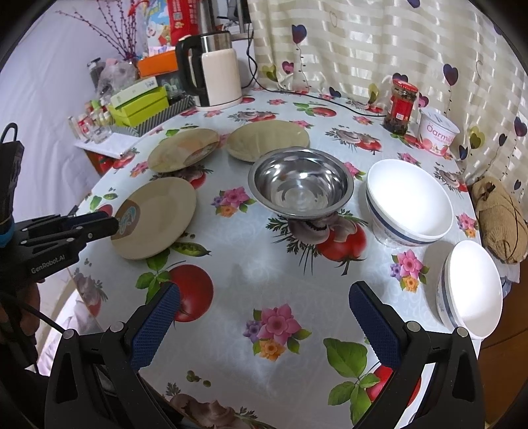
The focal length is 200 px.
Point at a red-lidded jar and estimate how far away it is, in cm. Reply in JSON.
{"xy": [404, 93], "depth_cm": 29.4}
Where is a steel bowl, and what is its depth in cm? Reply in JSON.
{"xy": [297, 182], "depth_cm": 28.4}
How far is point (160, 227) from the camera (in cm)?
25.3
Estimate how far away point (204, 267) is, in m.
0.218
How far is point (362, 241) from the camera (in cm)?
22.1
